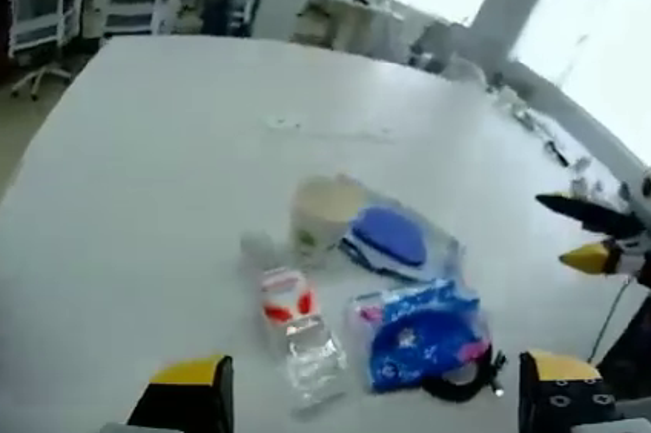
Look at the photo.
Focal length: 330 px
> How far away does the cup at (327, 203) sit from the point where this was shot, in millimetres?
Somewhere near 344 millimetres.
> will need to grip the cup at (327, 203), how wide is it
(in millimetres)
It measures about 62 millimetres.
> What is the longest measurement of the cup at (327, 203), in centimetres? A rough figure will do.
Probably 10 centimetres.
